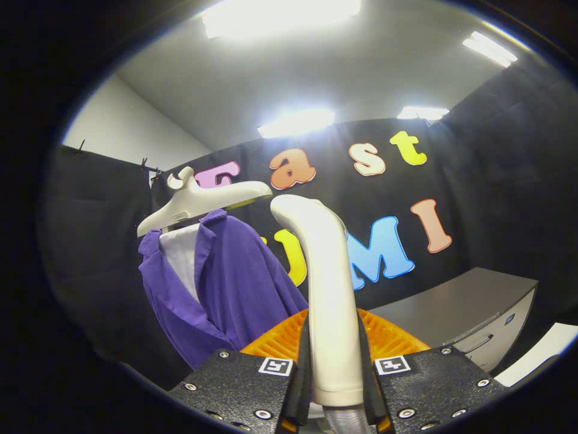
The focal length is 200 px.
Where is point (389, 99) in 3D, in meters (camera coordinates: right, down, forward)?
(1.447, -2.213, 2.332)

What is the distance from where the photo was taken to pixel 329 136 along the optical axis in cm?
104.9

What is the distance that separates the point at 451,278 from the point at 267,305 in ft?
3.093

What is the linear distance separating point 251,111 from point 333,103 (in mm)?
1239

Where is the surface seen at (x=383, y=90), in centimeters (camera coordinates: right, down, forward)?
(123.7, -221.1, 211.6)

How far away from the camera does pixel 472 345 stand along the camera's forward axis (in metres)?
0.170

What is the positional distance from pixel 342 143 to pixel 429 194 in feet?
1.924

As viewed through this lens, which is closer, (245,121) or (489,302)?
(489,302)

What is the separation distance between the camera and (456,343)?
0.678 feet

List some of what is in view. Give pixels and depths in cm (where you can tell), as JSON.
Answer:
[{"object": "steamer", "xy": [330, 301]}, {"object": "purple garment", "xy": [230, 289], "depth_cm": 32.1}]

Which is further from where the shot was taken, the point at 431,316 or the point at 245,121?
the point at 245,121

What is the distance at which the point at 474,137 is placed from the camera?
1.926ft

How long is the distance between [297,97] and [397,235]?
258.1 cm

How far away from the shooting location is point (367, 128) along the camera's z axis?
1032 millimetres

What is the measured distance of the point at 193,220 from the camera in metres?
0.396

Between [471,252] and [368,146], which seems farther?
[368,146]

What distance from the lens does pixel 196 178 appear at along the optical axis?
101.6 cm

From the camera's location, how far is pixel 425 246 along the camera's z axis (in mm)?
774
